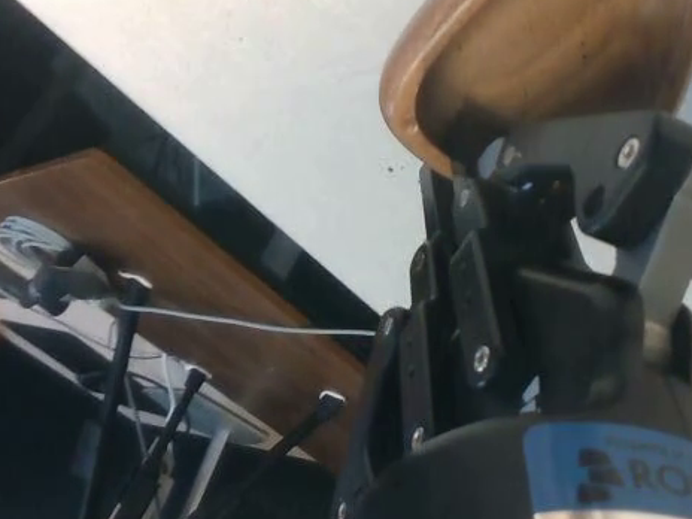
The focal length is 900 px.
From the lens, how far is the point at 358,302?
0.793 m

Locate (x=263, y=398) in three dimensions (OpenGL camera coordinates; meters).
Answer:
(-0.108, -0.183, -1.180)

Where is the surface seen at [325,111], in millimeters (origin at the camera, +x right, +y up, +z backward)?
(-10, 78, -477)

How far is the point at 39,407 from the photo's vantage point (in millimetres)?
2524

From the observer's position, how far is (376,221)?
1.825ft

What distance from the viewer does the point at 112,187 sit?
79.2 cm

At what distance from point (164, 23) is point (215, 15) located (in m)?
0.039

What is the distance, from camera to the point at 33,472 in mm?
2538

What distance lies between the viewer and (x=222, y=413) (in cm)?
136.0

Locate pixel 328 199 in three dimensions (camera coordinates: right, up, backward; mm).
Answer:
(-11, 37, -557)

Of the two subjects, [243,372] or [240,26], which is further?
[243,372]

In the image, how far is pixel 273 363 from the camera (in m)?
1.015

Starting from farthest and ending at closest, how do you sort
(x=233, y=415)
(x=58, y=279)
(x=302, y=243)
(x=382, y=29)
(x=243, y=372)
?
(x=233, y=415) → (x=243, y=372) → (x=58, y=279) → (x=302, y=243) → (x=382, y=29)

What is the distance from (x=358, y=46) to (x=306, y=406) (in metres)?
0.750

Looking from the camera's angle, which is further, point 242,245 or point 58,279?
point 58,279

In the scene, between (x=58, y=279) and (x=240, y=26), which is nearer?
(x=240, y=26)

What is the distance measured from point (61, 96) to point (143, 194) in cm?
11.5

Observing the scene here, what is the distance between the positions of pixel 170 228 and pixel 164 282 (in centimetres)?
14.0

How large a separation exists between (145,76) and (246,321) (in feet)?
1.406

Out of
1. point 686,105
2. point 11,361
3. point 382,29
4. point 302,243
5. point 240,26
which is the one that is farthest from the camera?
point 11,361

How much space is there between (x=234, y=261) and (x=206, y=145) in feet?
0.891

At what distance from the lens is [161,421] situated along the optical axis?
5.201 ft

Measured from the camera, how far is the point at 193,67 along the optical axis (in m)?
0.498
